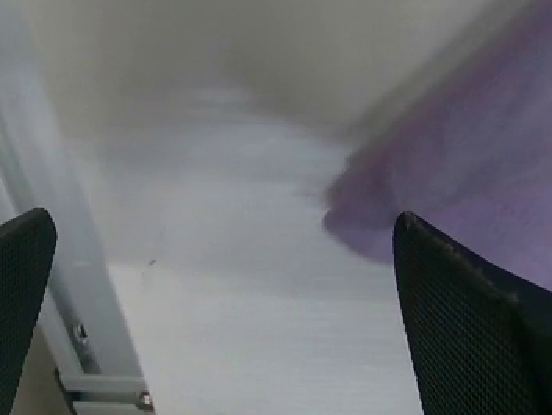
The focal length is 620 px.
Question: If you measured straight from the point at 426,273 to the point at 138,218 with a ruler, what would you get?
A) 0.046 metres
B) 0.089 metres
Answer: B)

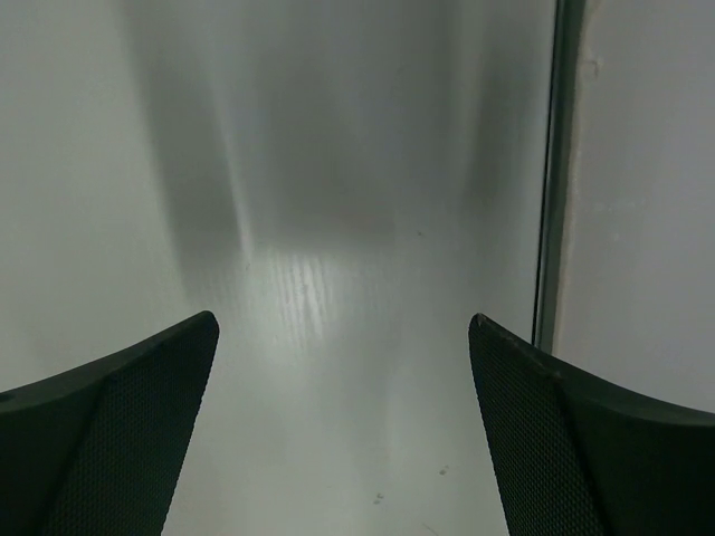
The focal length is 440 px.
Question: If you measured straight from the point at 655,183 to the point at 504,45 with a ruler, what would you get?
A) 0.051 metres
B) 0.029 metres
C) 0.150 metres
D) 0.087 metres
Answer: D)

